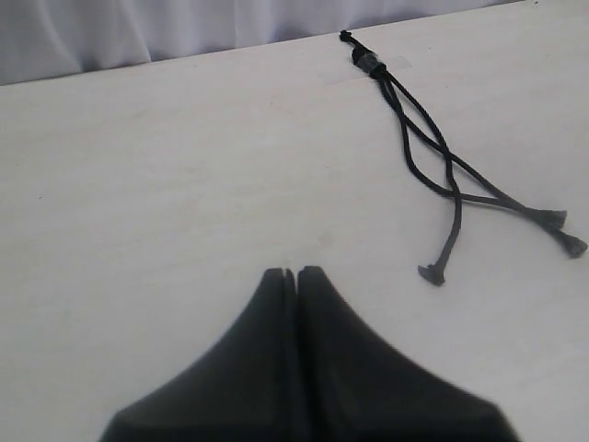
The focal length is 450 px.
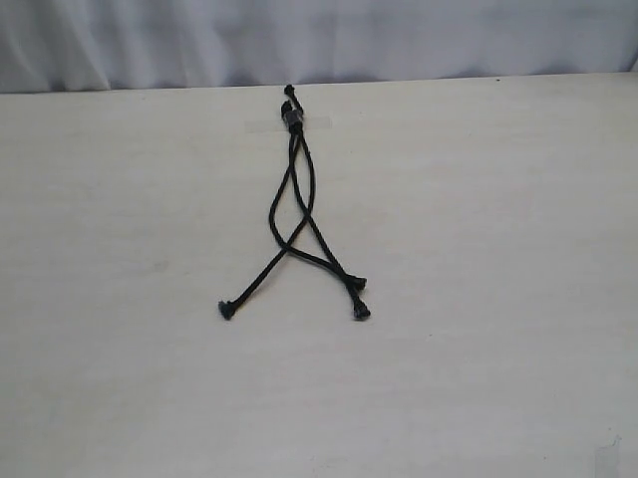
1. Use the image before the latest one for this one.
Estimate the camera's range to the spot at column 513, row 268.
17.3 in.
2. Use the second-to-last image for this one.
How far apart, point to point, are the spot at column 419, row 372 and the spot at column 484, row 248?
16.7 in.
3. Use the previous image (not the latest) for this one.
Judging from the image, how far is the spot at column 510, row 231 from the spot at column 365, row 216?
5.8 in.
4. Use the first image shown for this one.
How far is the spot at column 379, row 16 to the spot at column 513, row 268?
18.1 in.
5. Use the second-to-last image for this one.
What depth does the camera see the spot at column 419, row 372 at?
2.7 in.
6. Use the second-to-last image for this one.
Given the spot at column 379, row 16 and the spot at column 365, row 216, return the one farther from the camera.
The spot at column 379, row 16.
